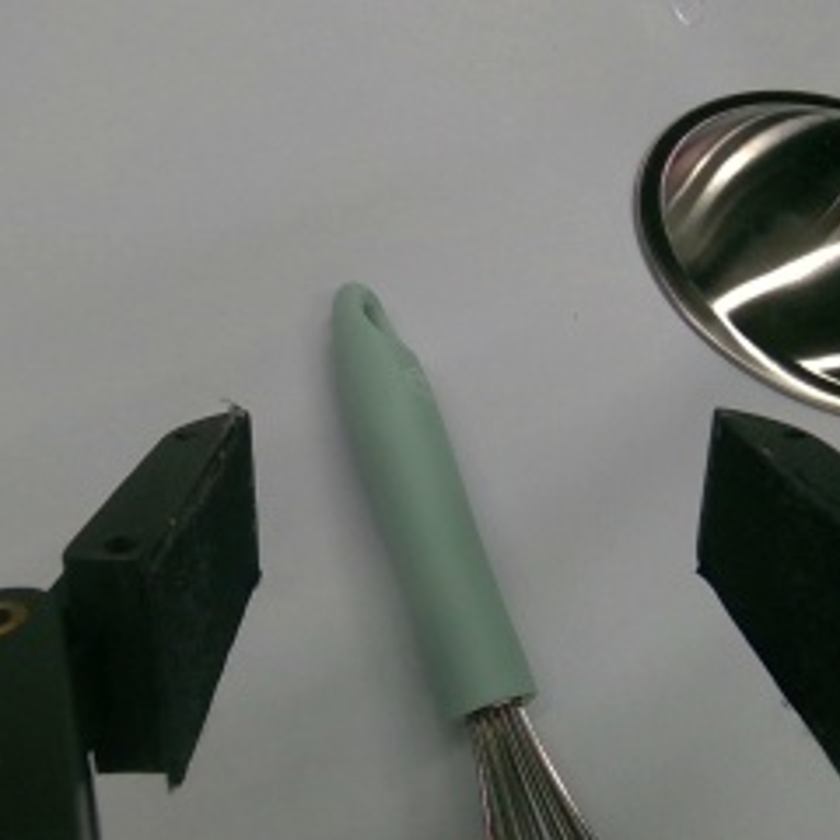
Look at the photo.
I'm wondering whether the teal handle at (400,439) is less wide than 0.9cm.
No.
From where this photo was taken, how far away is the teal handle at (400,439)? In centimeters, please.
19.1cm.
